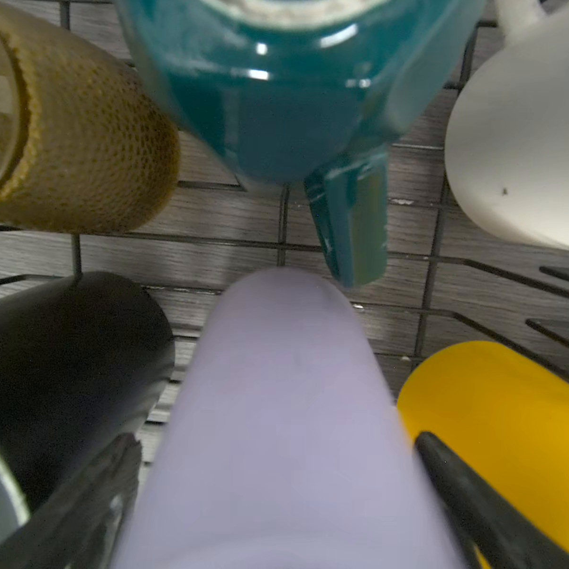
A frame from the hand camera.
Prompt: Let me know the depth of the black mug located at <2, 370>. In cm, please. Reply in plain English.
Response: Depth: 8.5 cm.

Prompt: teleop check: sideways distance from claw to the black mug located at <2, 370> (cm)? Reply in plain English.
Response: Looks like 7.2 cm left.

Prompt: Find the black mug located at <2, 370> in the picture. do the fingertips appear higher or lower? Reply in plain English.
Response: In the picture, the fingertips appear lower than the black mug located at <2, 370>.

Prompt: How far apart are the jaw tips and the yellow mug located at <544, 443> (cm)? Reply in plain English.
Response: Estimated at 8.7 cm.

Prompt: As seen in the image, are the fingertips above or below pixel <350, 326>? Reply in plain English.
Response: The fingertips appear below pixel <350, 326> in the image.

